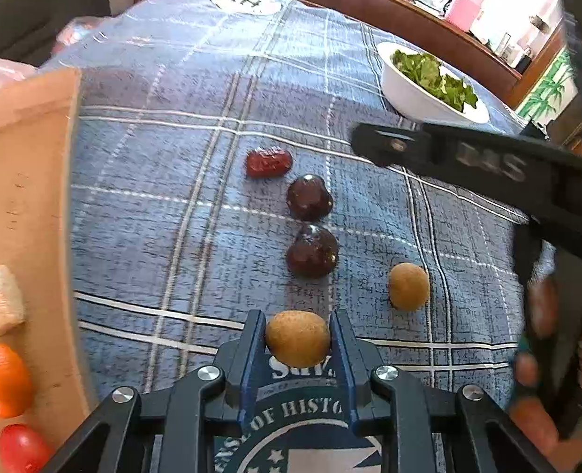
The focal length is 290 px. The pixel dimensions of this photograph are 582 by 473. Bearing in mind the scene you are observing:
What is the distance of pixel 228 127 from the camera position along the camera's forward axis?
207 millimetres

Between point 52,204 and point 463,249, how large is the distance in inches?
10.81

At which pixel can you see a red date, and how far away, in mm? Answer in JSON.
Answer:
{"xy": [268, 163], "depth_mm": 179}

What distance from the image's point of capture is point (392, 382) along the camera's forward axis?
7.2 cm

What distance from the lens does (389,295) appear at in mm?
162

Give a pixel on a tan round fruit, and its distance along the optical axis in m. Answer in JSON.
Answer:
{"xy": [297, 339], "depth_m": 0.109}

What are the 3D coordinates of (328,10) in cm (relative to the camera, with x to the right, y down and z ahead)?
(6.9, -43.5, 42.9)

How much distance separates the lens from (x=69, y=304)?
9.1 cm

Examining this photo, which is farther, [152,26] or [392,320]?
[152,26]

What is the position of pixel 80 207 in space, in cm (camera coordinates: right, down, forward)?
(-13.1, -1.9, 14.5)

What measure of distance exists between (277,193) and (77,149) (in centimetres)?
15.6

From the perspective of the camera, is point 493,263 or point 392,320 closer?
point 392,320

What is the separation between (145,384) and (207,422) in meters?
0.068

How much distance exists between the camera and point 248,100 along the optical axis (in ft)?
0.743

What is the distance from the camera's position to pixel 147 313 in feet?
0.419

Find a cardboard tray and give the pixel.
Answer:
(5, 198)

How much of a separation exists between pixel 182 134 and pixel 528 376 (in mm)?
248

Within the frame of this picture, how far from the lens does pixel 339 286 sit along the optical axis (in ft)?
0.533

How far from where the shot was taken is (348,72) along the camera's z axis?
31.1cm

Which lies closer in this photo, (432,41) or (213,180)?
(213,180)
